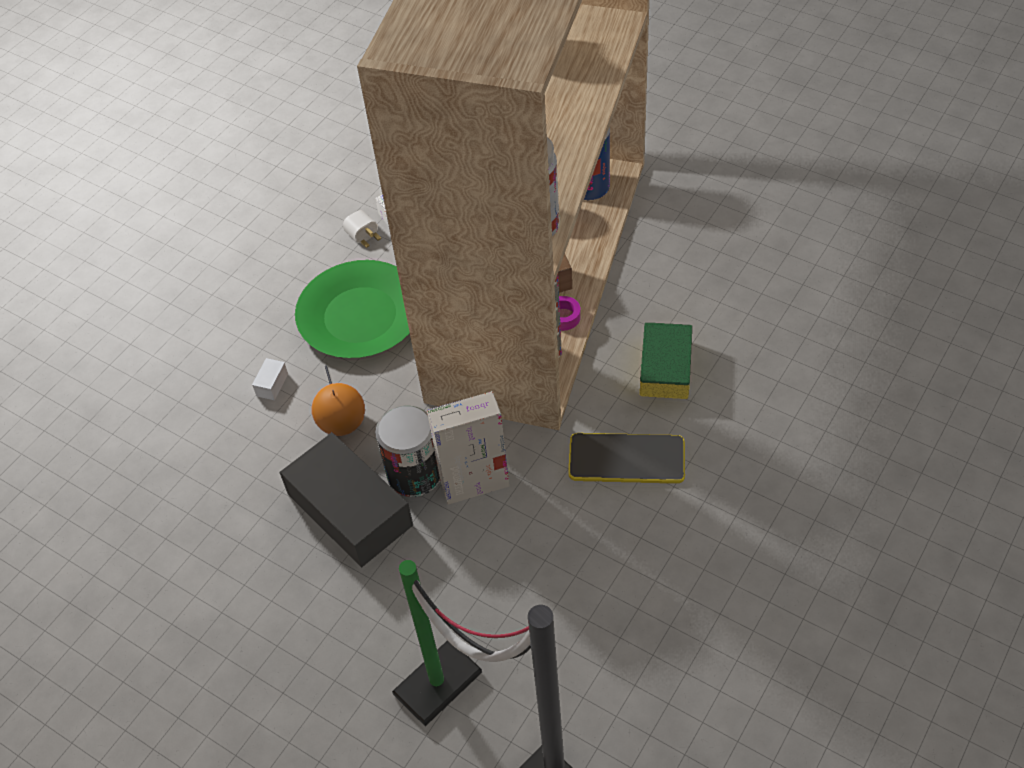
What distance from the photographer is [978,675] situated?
57.64 inches

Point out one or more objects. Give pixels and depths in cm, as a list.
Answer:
- can [408,451]: 157.0 cm
- box [347,499]: 159.4 cm

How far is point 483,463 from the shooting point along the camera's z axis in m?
1.596

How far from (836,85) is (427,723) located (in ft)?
4.107

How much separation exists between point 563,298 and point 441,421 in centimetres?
36.3

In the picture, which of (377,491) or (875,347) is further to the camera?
(875,347)

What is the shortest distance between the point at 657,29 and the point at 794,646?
3.820 ft

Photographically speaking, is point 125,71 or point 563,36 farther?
point 125,71

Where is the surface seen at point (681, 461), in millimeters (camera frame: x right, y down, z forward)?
(222, 101, 1654)

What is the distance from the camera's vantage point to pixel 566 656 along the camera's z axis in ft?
4.951

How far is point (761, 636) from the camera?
1509mm

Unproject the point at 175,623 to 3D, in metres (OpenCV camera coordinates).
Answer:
(-0.417, 0.296, 1.567)

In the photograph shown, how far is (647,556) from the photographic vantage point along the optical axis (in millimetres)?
1583

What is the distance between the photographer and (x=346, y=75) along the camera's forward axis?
2175 millimetres

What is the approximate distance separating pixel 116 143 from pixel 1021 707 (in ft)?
5.257

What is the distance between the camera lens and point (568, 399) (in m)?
1.734

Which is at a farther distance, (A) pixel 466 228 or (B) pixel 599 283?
(B) pixel 599 283

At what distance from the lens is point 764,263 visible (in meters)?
1.862
